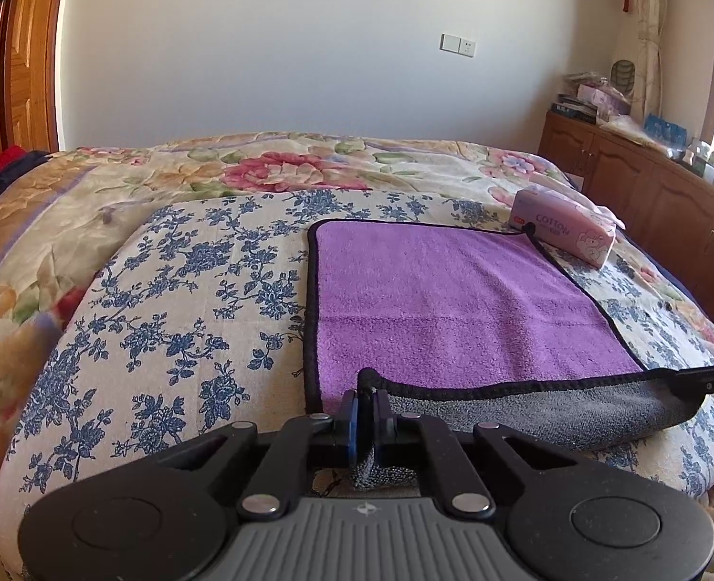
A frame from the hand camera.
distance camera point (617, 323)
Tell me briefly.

Relative to the camera, point (617, 323) sits at a depth of 304 millimetres.

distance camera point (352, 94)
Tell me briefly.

Relative to the camera, point (352, 94) sits at a depth of 1457 millimetres.

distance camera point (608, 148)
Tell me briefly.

Relative to the camera, point (608, 148) sits at a depth of 1193 millimetres.

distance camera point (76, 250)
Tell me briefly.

Relative to the camera, point (76, 250) sits at a depth of 351 millimetres.

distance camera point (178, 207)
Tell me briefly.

Relative to the camera, point (178, 207) sits at a depth of 430 millimetres.

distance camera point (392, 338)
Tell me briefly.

Relative to the camera, point (392, 338) sits at a depth of 244 millimetres.

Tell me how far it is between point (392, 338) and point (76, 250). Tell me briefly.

Point (76, 250) lies at a distance from point (392, 338) of about 411 millimetres.

